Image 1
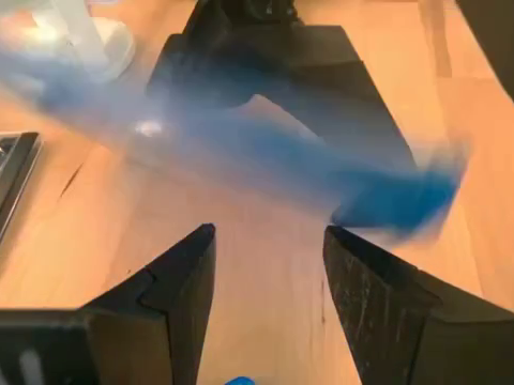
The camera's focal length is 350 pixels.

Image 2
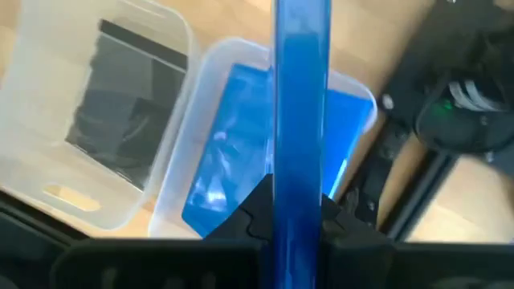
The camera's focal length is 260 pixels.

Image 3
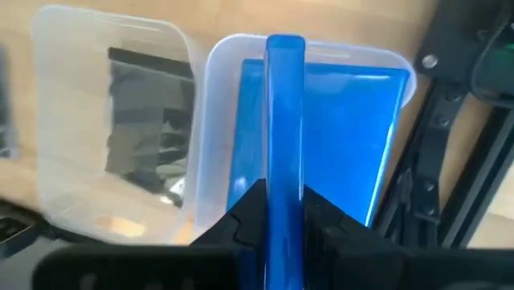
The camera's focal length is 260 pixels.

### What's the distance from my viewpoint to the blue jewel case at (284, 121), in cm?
It's 8.0 cm away.

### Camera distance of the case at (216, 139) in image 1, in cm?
23.7 cm from the camera.

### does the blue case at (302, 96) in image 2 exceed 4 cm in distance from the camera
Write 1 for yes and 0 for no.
1

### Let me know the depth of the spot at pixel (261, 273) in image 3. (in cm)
Estimated at 6.6 cm.

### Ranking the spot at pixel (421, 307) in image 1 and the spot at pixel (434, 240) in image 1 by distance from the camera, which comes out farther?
The farther one is the spot at pixel (434, 240) in image 1.

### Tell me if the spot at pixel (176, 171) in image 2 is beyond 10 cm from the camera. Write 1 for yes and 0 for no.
1

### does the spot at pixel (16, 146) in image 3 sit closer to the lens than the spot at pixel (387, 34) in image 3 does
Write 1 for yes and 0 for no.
0

